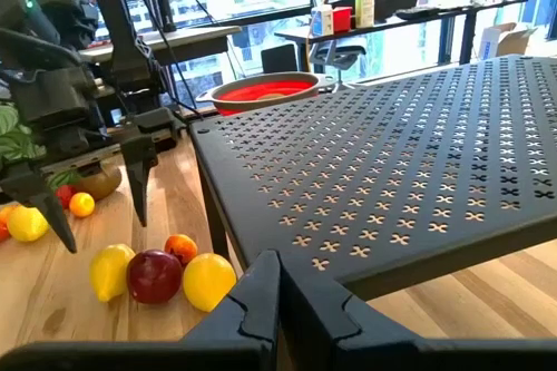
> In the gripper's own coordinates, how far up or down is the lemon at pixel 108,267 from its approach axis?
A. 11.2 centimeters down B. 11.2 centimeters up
A
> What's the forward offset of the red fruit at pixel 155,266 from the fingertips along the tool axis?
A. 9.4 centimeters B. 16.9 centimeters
B
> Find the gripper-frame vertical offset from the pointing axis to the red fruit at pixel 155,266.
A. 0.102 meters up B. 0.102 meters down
B
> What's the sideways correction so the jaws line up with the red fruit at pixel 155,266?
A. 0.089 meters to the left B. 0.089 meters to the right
A
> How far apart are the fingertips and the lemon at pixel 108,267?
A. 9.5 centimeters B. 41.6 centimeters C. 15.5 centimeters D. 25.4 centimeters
D
